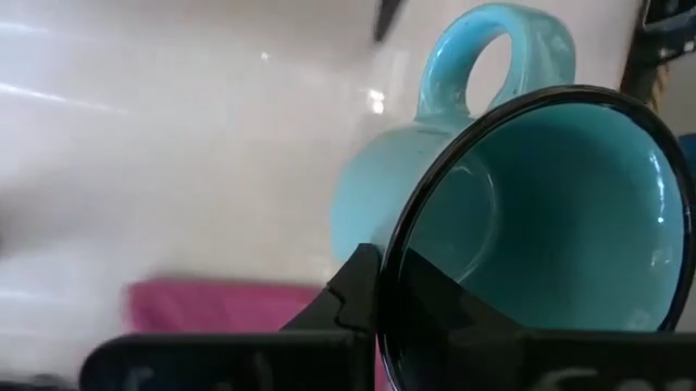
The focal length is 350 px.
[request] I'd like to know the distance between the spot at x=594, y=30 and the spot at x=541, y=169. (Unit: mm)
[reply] 320 mm.
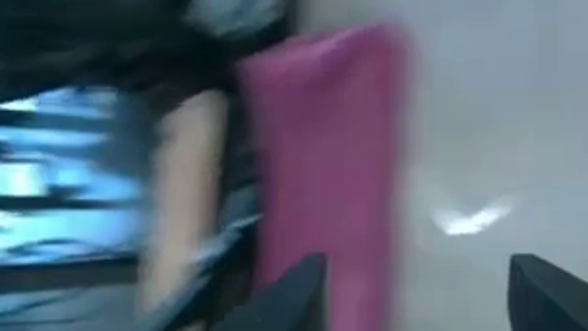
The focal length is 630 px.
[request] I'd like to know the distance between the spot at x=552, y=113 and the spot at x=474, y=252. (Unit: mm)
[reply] 96 mm.
